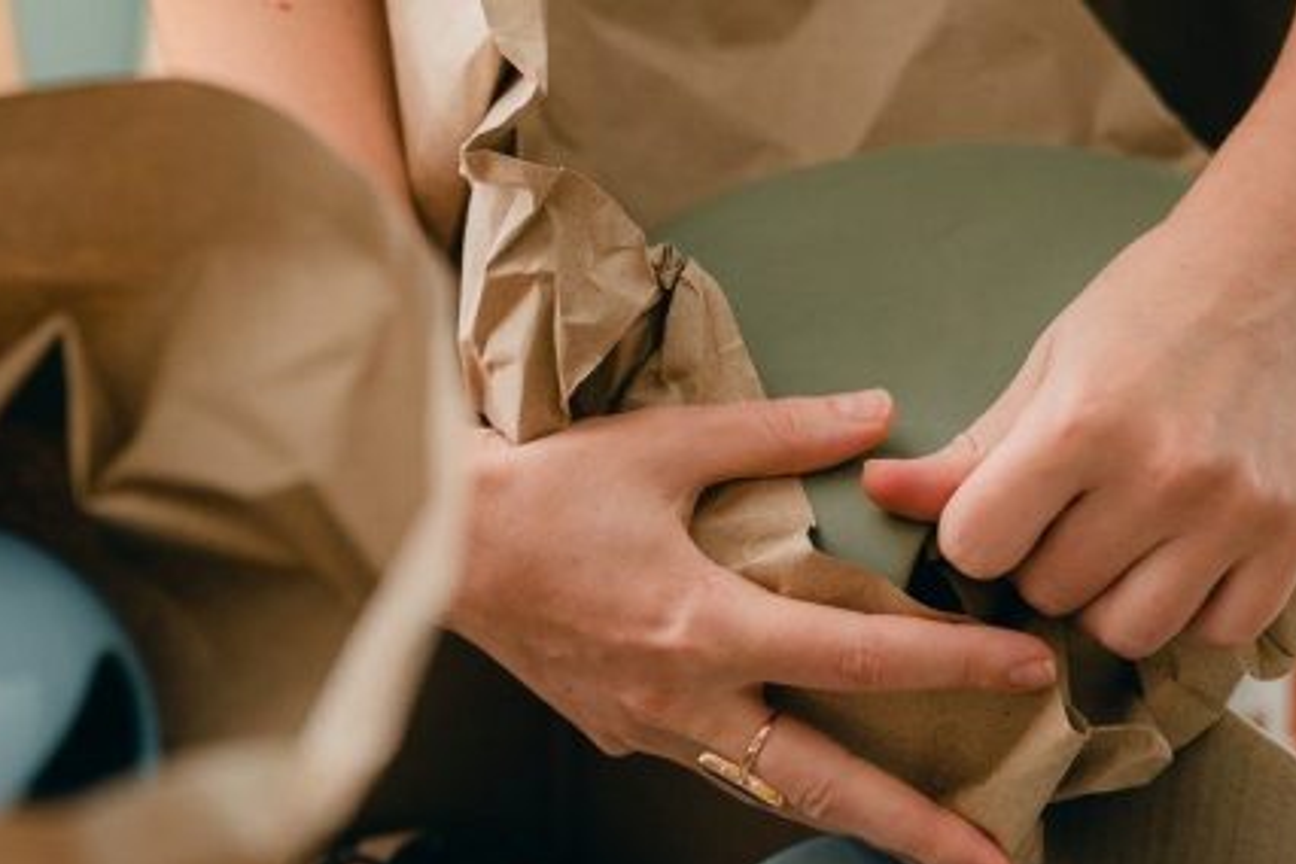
Depth estimate for the mint green dish located at (x=911, y=287), please. Reply in plain English.
In camera coordinates, the mint green dish located at (x=911, y=287) has a depth of 33 in.
Check whether the distance from the camera to the teal ceramic bowl located at (x=10, y=664) exceeds 50 in. (Y/N)
N
How long would a straight line from the mint green dish located at (x=911, y=287) to the teal ceramic bowl located at (x=10, y=664) be? Reply in plain English.
The mint green dish located at (x=911, y=287) and the teal ceramic bowl located at (x=10, y=664) sit about 14 in from each other.
